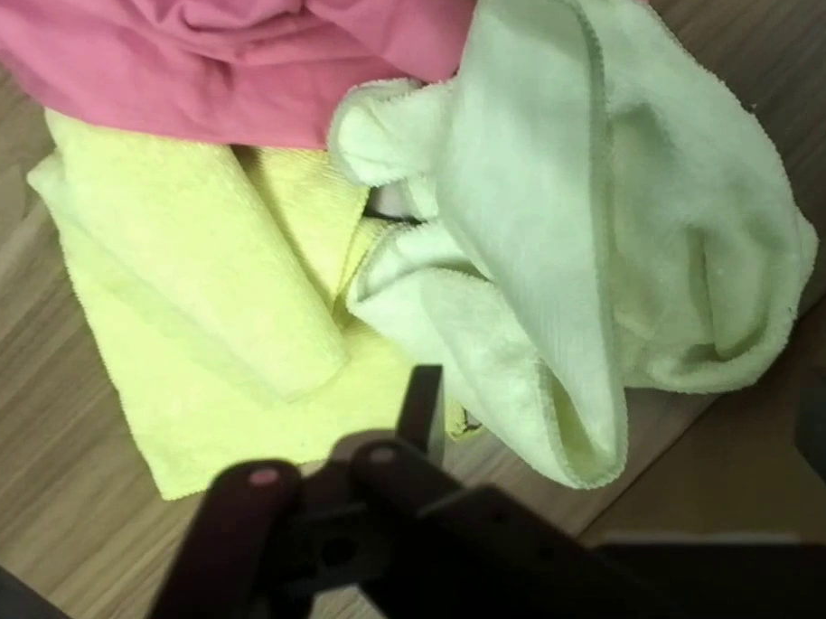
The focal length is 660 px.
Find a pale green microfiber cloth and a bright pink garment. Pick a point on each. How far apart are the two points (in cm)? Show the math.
Pale green microfiber cloth: pixel (602, 269), depth ≈ 23.7 cm
Bright pink garment: pixel (217, 55), depth ≈ 25.1 cm
Offset across the image ≈ 16.5 cm
Depth offset = 25.1 - 23.7 = 1.4 cm
Straight-line distance = sqrt(offset across the image^2 + depth offset^2) = sqrt(16.5^2 + 1.4^2) = 16.6 cm
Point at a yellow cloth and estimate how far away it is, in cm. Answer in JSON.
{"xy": [217, 236], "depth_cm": 26.2}
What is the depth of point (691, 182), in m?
0.228
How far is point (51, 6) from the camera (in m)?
0.234
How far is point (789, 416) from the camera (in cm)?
26.0
